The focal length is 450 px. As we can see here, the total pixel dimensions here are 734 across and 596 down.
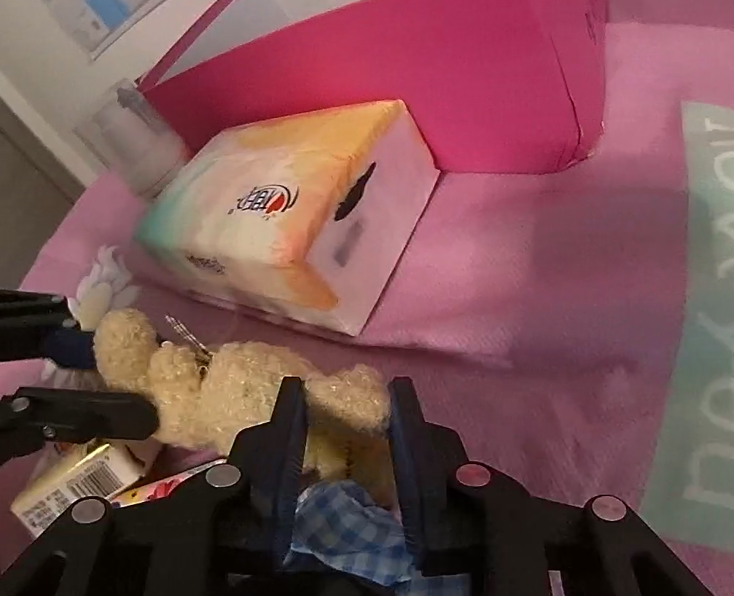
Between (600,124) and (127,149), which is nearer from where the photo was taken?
(600,124)

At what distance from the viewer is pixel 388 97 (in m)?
0.176

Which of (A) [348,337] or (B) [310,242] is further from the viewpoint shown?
(A) [348,337]

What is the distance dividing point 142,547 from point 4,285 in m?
1.518

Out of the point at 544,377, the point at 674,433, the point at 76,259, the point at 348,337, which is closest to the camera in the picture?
the point at 674,433

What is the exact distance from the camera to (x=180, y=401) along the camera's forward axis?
13.7 centimetres

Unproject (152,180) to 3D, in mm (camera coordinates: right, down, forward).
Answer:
(-119, -65, 225)

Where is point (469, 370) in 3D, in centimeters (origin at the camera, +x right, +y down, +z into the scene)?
(3.5, 2.5, 14.9)

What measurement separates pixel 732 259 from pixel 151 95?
0.317 metres

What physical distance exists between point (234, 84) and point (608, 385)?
21.4 cm

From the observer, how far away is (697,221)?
0.129m

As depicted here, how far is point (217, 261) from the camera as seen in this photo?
176 mm

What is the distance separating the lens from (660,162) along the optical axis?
14.9 centimetres

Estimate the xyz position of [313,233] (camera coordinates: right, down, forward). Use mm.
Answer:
(-18, -21, 148)

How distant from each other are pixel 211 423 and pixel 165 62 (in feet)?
0.923

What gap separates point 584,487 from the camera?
110mm

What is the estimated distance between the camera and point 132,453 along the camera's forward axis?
0.506ft

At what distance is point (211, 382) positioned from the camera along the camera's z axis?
0.441ft

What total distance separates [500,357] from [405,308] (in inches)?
1.71

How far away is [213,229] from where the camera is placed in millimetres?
173

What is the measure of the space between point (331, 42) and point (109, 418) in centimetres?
16.3

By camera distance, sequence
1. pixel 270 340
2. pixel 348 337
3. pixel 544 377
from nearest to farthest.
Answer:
pixel 544 377, pixel 348 337, pixel 270 340

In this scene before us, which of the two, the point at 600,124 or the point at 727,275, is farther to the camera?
the point at 600,124
